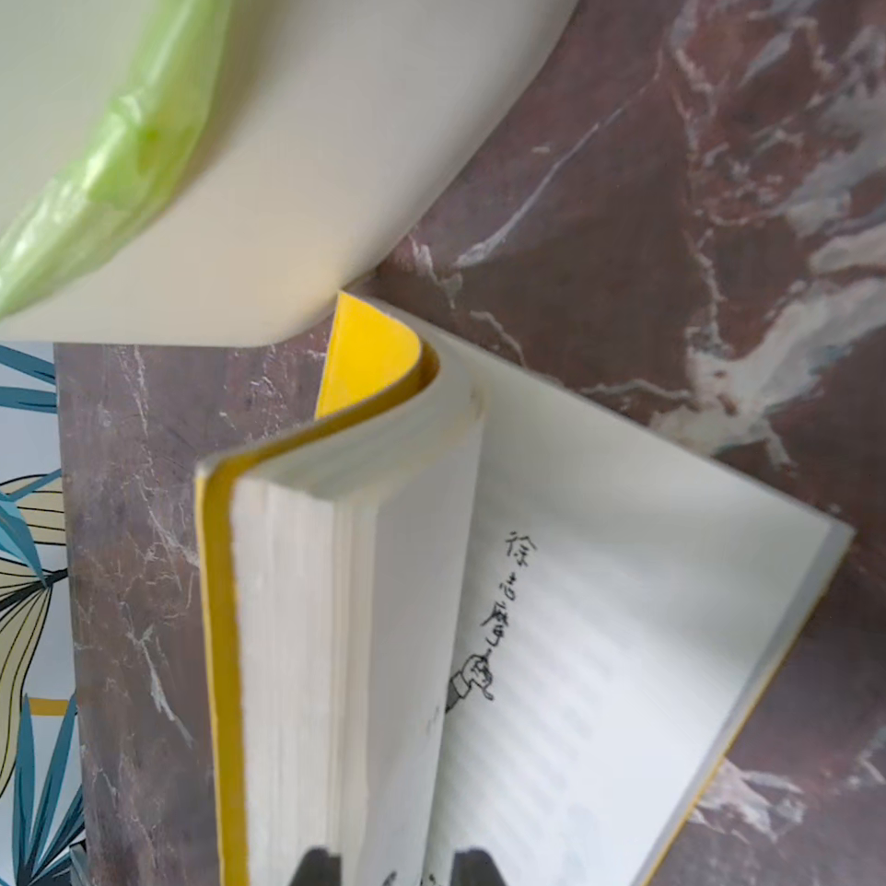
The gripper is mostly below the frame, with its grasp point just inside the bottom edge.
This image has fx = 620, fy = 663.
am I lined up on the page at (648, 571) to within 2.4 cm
No
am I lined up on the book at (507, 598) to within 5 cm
Yes
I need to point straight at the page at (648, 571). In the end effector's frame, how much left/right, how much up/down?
Right 2.1 in; up 0.8 in
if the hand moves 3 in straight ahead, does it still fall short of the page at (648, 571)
No
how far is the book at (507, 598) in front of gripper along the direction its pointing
3.0 in
